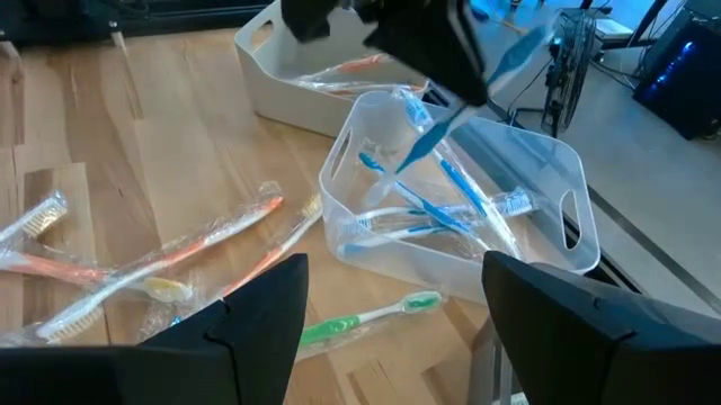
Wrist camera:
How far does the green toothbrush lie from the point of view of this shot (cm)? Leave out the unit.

28.7

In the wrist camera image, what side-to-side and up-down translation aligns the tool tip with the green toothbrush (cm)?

right by 3.1, down by 11.8

